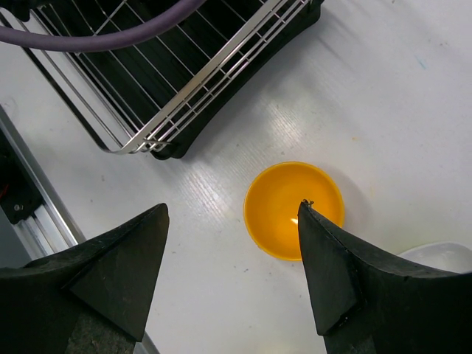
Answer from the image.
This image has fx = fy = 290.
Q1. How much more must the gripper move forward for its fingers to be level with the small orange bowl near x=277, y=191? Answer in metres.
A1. Estimated 0.134m.

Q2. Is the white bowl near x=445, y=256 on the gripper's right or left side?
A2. From what I can see, right.

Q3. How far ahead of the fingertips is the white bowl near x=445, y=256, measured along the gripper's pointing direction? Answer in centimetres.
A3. Approx. 5.5cm.

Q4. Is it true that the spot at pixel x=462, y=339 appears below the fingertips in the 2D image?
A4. Yes.

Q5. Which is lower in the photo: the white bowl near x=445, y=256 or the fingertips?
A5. In the photo, the white bowl near x=445, y=256 appears lower than the fingertips.

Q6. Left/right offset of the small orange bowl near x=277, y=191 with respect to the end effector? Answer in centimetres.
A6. Roughly 4.8cm to the right for the small orange bowl near x=277, y=191.

